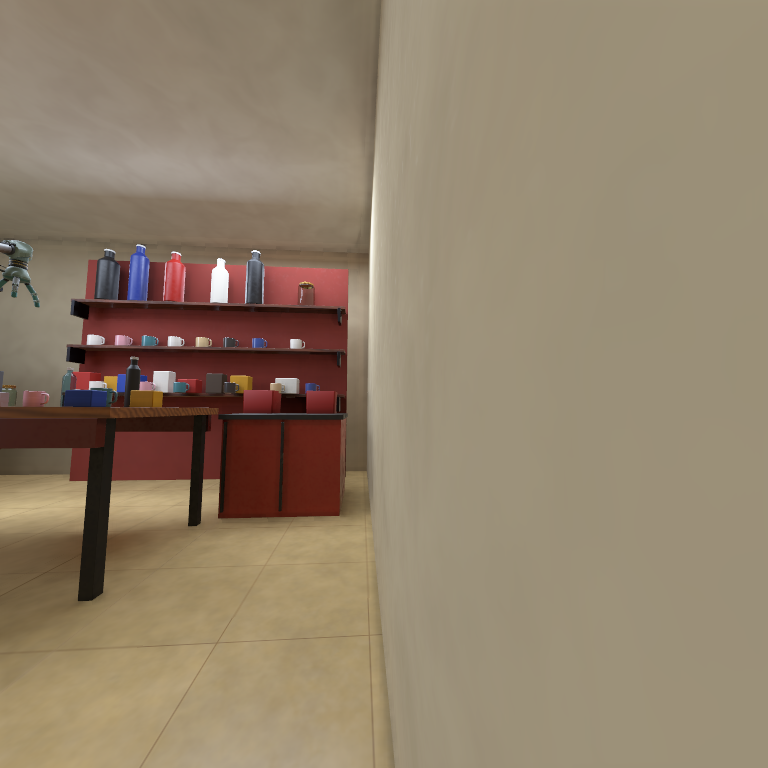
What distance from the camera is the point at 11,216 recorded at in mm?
3613

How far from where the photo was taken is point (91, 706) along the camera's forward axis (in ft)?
2.847

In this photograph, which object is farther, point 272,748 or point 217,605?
point 217,605

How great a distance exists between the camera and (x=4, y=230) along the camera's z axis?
3.899 meters

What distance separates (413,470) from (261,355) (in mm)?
3208

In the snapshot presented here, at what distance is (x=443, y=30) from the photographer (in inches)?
13.67

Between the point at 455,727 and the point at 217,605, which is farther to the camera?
the point at 217,605

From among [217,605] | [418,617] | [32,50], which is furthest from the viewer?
[32,50]

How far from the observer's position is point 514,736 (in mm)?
174

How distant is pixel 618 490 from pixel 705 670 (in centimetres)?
4.6

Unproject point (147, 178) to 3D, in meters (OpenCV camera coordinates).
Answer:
(-2.329, -2.023, 3.007)

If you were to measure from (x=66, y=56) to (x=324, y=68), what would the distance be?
165.0cm

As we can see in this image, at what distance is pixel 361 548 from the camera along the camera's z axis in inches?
73.18

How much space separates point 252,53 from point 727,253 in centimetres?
294.0

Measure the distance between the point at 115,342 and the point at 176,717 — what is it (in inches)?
135.58

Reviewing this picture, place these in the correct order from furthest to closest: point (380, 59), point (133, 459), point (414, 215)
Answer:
1. point (133, 459)
2. point (380, 59)
3. point (414, 215)

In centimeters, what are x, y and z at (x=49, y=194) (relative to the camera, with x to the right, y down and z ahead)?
(-354.7, -200.9, 323.8)

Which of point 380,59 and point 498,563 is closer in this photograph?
point 498,563

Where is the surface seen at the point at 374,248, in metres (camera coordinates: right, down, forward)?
(-0.071, -1.017, 2.291)

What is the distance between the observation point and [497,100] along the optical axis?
0.672 feet

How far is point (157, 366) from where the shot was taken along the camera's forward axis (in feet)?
10.736

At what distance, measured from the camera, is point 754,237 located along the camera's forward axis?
70 mm

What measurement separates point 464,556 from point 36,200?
538.2 cm
